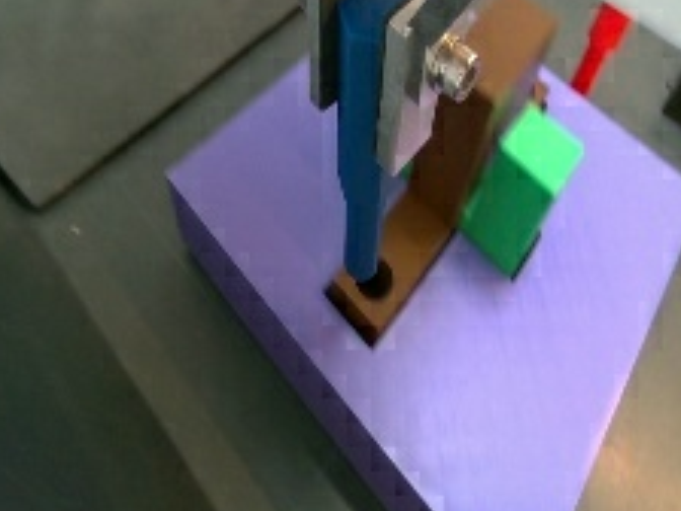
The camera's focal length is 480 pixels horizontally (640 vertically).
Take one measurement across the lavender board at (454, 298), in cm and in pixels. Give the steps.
Actual size ≈ 24.2 cm
Opposite edges: (311, 409), (645, 151)
Size in the image = √((645 − 311)² + (409 − 151)²) = 422 px
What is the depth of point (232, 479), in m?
0.246
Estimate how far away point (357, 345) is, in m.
0.228
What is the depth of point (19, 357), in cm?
26.5
